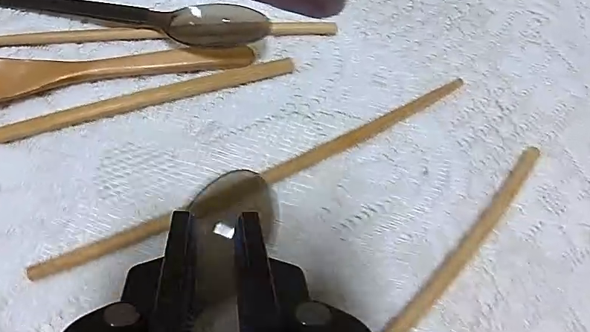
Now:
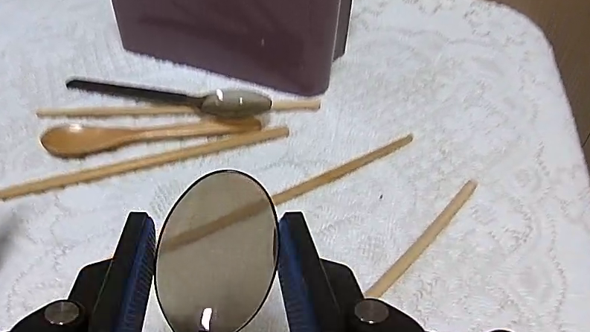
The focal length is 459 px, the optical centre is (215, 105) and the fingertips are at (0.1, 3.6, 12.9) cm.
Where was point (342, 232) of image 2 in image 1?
[372, 224]
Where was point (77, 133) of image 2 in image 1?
out of view
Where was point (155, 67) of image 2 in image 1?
out of view
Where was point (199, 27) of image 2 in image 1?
out of view
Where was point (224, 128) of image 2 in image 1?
[200, 60]
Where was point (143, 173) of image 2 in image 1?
[86, 128]
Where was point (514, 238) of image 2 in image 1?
[587, 236]
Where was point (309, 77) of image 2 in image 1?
out of view
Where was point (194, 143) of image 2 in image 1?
[158, 83]
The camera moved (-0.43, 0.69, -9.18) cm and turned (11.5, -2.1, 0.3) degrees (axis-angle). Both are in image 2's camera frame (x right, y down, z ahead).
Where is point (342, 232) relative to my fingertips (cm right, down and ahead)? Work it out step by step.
In image 1: (372, 224)
Lens distortion: large, but it mostly cancels out here
Without the rotation = (372, 224) rotated by (-11.5, 2.1, -0.3) degrees = (405, 331)
Parallax in y = 331 - 232 = 99 px
Pixels from centre = 331 - 105 = 226 px
Depth = (focal length * move down - pixels from centre * move ahead) / parallax = (459 * 0.69 - 226 * (-9.18)) / 99 = (316.71 - (-2074.68)) / 99 = 2391.39 / 99 = 24.2 cm
Right of the camera ≈ 7.0 cm
Down from the camera ≈ 7.0 cm
Offset = (right, down, depth) - fingertips = (7.0, 7.0, 24.2) - (0.1, 3.6, 12.9) = (6.9, 3.4, 11.3) cm
Between the fingers? no
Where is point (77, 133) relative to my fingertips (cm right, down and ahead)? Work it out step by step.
In image 1: out of view, so can't triangulate
Estimated depth ≈ 29.8 cm
Right of the camera ≈ -9.3 cm
Down from the camera ≈ 1.9 cm
Offset = (right, down, depth) - fingertips = (-9.3, 1.9, 29.8) - (0.1, 3.6, 12.9) = (-9.4, -1.7, 16.9) cm
Between the fingers? no
